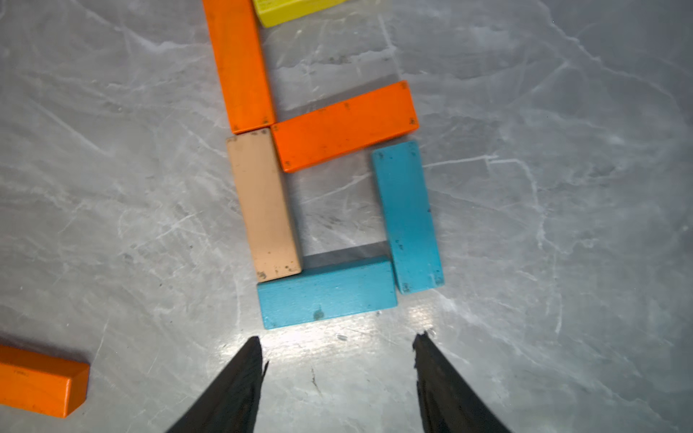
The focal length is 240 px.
Aligning the TCP with the tan block at [261, 187] requires a shift to the left.
Along where the gripper points, the separation between its tips and the teal block at [335, 291] is 58 mm.
Along the gripper's pointing direction, the tan block at [261, 187] lies ahead of the fingertips by 83 mm.
The lateral correction needed for the orange block at [61, 377] is to the left.
The orange plank at [376, 116] lies roughly 124 mm from the fingertips.
To line the gripper up with the orange block at [61, 377] in its own frame, it must move 83 mm down.
